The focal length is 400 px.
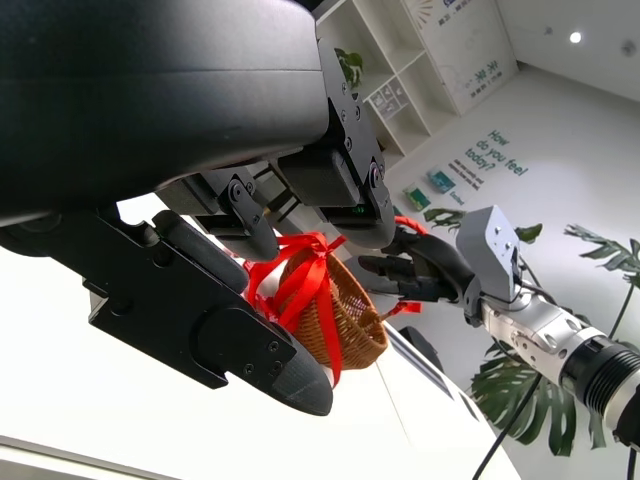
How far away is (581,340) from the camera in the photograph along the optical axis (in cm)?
38.0

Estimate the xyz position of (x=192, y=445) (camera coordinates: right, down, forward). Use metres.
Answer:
(-0.092, 0.142, 0.272)

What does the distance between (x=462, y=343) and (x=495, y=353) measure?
1255 millimetres

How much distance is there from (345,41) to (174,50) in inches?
172.72

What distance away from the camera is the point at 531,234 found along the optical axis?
2046mm

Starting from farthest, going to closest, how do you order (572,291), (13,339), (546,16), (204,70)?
(546,16) → (572,291) → (13,339) → (204,70)

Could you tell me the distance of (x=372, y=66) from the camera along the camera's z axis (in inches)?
163.79

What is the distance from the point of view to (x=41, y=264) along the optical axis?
0.27 meters

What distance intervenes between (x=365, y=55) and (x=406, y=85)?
0.53m

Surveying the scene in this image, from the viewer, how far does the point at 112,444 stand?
8.92 inches

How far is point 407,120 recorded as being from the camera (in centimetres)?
435.3

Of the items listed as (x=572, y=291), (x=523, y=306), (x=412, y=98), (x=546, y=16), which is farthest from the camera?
(x=412, y=98)

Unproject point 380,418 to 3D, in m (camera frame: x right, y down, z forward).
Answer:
(0.079, 0.257, 0.568)

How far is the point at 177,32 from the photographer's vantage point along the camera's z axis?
6.3 cm

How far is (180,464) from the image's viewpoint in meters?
0.25

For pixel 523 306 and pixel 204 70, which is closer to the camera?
pixel 204 70

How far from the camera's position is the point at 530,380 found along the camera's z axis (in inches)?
56.23

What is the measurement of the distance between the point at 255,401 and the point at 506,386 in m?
1.37

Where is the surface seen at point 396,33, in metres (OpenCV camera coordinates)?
(0.705, -2.053, 3.909)

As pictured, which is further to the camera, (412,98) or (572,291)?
(412,98)

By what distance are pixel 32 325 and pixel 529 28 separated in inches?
169.43

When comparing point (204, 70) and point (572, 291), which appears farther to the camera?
point (572, 291)

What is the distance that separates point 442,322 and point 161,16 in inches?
123.46
